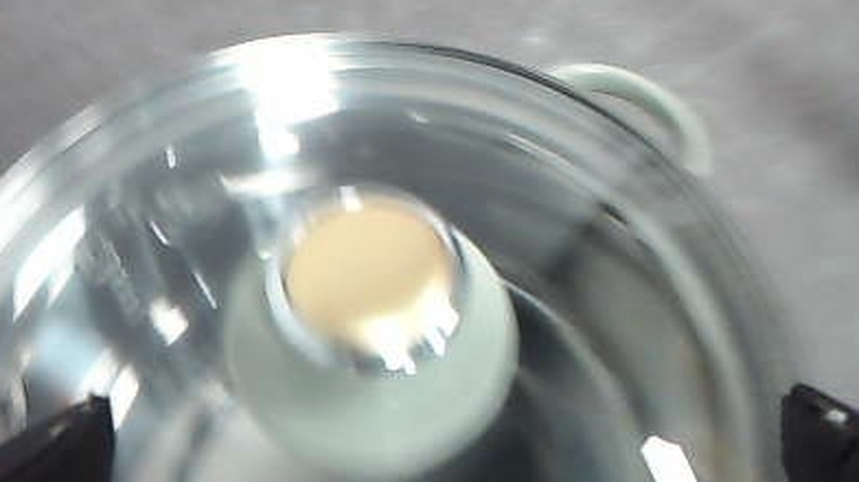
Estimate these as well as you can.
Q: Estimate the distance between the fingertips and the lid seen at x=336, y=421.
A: 10.6 centimetres
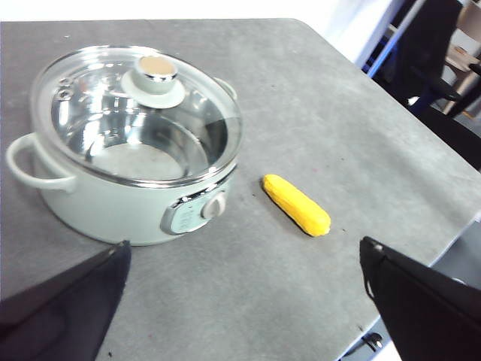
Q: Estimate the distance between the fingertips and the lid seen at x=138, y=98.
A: 28.6 centimetres
